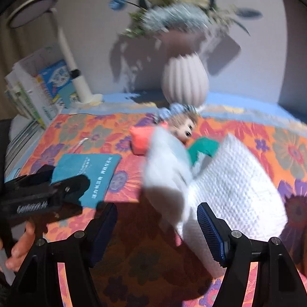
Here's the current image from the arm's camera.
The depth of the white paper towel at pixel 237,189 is 10.3 cm.
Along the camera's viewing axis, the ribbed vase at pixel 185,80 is 22.5 cm out.
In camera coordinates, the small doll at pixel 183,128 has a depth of 20.1 cm.
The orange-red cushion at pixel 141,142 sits 19.9 cm from the camera.
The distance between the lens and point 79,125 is 34.3 cm.
